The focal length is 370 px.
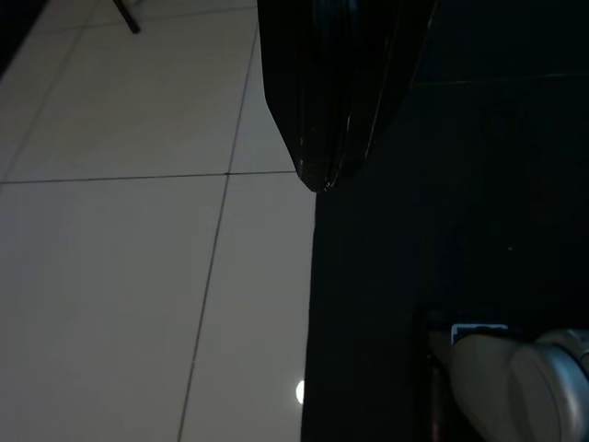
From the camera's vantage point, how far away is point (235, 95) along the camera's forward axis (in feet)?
2.760

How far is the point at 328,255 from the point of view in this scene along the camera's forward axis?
63.3cm

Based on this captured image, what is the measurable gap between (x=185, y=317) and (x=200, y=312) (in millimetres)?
27

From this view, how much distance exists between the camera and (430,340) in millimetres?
530

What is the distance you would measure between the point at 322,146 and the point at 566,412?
0.265 m

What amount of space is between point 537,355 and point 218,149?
2.217 feet

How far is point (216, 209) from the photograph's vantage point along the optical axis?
72.4 cm

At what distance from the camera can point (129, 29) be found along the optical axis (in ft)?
3.330

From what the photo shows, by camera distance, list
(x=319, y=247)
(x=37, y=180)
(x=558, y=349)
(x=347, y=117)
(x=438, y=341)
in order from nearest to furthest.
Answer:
(x=347, y=117) < (x=558, y=349) < (x=438, y=341) < (x=319, y=247) < (x=37, y=180)

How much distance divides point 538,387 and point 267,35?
0.300 m

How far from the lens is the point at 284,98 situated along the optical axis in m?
0.072

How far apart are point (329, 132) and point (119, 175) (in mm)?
829

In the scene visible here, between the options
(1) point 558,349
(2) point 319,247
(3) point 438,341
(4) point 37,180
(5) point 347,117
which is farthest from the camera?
(4) point 37,180

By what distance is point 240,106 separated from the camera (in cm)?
82.5

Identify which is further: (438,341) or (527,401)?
(438,341)

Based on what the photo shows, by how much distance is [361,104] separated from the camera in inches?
2.75

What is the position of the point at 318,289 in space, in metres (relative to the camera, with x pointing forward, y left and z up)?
(0.610, -0.040, -0.104)

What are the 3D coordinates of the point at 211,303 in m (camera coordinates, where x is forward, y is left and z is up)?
(0.635, 0.146, -0.132)

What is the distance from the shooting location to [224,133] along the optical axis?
0.802 m

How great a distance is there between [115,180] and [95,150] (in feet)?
0.348

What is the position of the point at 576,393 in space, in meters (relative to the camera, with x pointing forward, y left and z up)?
(0.236, -0.183, -0.108)

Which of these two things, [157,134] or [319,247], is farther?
[157,134]

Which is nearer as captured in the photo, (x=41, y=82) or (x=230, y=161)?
(x=230, y=161)
